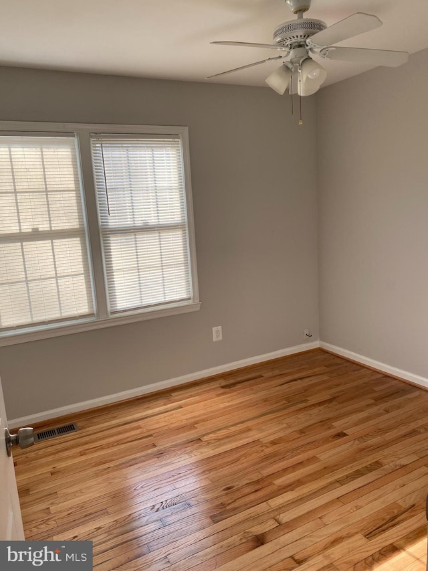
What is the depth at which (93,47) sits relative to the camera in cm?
255

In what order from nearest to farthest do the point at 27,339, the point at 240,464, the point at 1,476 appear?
the point at 1,476
the point at 240,464
the point at 27,339

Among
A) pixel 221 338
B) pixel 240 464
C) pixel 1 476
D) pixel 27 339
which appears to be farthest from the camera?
pixel 221 338

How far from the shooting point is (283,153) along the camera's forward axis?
154 inches

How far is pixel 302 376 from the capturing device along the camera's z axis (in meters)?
3.73

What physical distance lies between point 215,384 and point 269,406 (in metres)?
0.62

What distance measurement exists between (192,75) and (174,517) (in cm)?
300

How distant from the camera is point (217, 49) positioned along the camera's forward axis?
106 inches

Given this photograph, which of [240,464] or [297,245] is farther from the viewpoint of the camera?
[297,245]

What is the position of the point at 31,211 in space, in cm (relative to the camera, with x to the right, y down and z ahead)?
(-129, -52, 295)

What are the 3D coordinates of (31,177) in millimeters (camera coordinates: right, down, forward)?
(-1269, -755, 2924)

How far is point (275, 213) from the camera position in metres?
3.94

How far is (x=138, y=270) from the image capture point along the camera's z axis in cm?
340

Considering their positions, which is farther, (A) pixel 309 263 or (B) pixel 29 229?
(A) pixel 309 263

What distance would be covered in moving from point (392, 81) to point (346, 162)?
744mm

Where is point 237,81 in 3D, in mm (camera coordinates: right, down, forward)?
(191, -1687, 3471)

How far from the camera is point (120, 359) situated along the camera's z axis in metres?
3.40

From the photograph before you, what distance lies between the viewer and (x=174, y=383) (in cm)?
367

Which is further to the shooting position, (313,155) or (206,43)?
(313,155)

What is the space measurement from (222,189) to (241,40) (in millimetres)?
1231

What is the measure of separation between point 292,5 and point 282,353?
2.98m

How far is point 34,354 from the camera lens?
121 inches

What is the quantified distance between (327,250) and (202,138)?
1.63 metres
